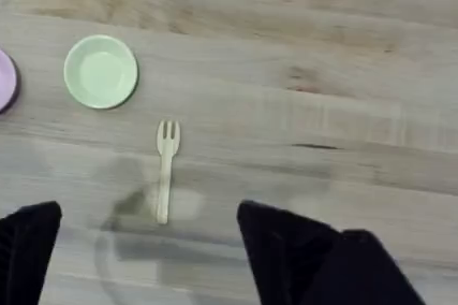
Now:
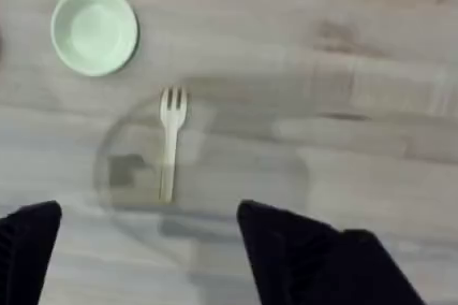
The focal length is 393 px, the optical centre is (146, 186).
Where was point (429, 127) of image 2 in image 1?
[393, 156]
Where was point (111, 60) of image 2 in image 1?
[114, 96]
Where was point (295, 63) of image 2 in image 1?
[272, 102]
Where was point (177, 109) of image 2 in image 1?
[171, 138]
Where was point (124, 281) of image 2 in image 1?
[122, 303]
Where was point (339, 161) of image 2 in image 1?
[317, 186]
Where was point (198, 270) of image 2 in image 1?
[193, 290]
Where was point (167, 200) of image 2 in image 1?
[163, 222]
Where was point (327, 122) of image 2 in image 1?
[303, 152]
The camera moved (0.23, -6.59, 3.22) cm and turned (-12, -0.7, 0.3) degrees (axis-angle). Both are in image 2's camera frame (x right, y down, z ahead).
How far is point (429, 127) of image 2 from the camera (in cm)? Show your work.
Match in image 1: (393, 156)
Lens distortion: small
Corrected for the turn = (393, 156) rotated by (12, 0.7, -0.3) degrees = (409, 69)
Disparity in y = 69 - 127 = -58 px
Pixels from centre = 69 - 186 = -117 px
Depth = (focal length * move down - pixels from centre * move ahead) / disparity = (393 * (-6.59) - (-117) * 3.22) / (-58) = (-2589.87 - (-376.74)) / (-58) = -2213.13 / (-58) = 38.2 cm
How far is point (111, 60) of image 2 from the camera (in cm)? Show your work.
Match in image 1: (114, 96)
Lens distortion: small
Corrected for the turn = (114, 96) rotated by (12, 0.7, -0.3) degrees = (116, 4)
Disparity in y = 4 - 60 = -56 px
Pixels from centre = 4 - 186 = -182 px
Depth = (focal length * move down - pixels from centre * move ahead) / disparity = (393 * (-6.59) - (-182) * 3.22) / (-56) = (-2589.87 - (-586.04)) / (-56) = -2003.83 / (-56) = 35.8 cm
